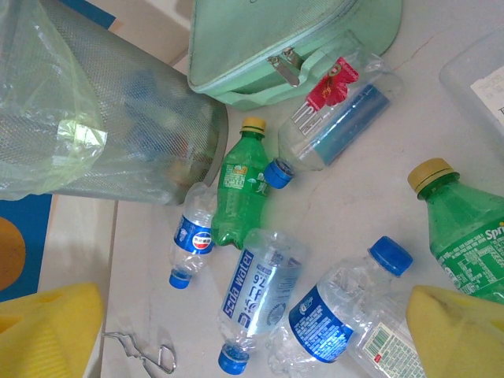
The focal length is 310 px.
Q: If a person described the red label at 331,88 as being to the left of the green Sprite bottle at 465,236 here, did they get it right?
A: Yes.
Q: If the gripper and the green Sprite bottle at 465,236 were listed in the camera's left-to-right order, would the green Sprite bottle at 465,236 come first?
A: No.
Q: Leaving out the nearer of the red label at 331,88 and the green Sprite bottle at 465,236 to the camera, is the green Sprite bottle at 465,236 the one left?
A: No.
